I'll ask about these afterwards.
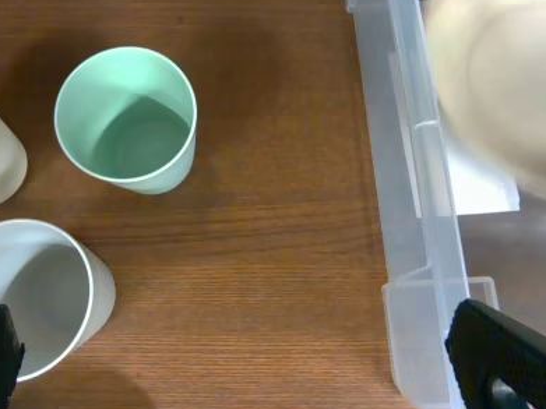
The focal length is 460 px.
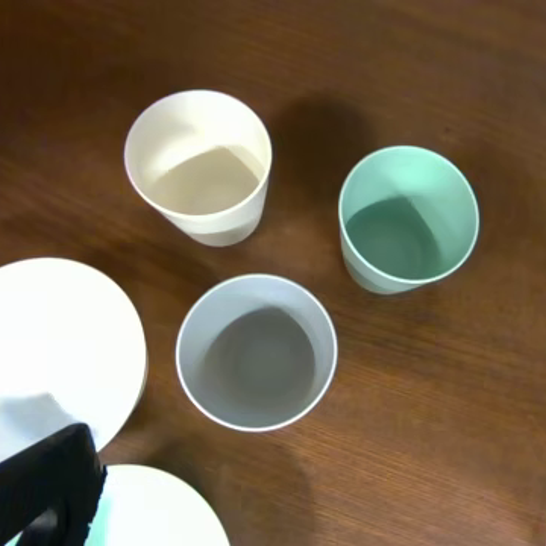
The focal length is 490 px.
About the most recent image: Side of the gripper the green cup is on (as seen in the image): right
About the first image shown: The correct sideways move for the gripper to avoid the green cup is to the right.
